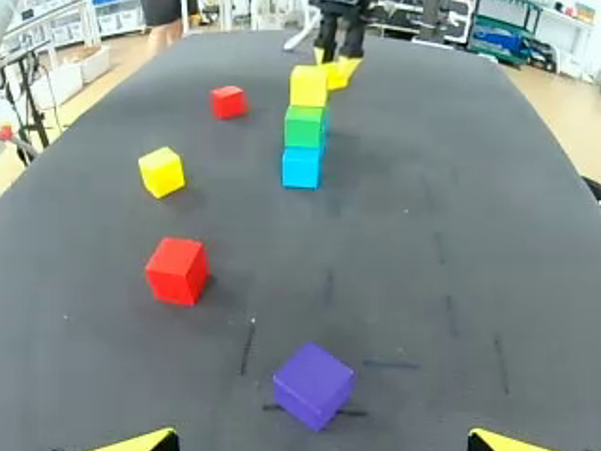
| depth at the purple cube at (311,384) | 18 centimeters. |
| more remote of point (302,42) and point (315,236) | Point (302,42). |
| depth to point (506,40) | 321 centimeters. |
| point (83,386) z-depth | 21 centimeters. |
